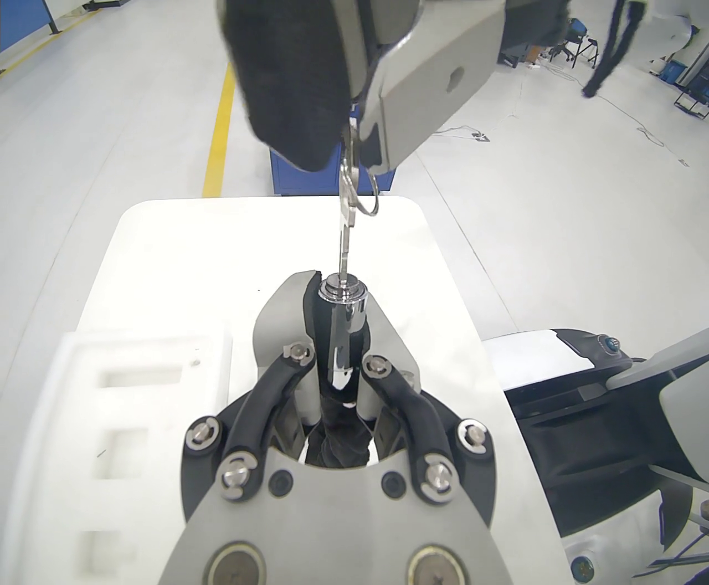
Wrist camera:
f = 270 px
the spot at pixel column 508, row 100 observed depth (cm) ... 257.4
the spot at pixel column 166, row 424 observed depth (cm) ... 28.1
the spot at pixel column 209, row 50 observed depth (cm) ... 251.6
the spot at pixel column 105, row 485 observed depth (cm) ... 24.2
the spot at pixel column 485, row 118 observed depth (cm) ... 227.0
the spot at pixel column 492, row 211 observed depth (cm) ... 157.8
